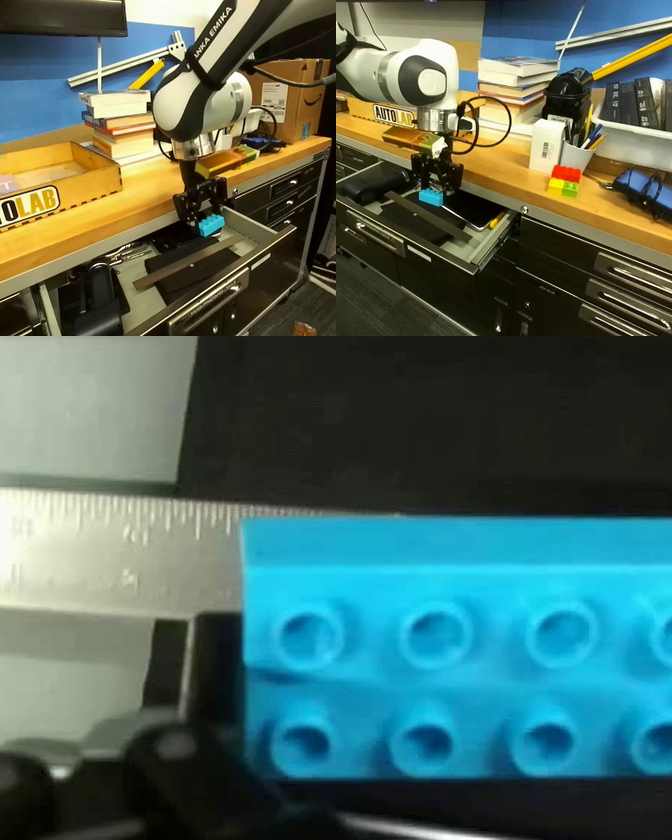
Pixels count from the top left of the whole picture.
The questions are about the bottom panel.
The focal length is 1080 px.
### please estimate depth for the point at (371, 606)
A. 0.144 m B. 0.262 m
A

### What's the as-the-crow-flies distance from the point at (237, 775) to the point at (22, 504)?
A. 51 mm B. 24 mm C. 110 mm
C

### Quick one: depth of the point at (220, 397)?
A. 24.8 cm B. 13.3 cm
A

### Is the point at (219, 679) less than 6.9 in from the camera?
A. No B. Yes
B

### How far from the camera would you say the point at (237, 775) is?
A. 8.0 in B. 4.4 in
B

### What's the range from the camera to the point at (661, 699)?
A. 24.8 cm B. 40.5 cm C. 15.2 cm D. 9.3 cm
C

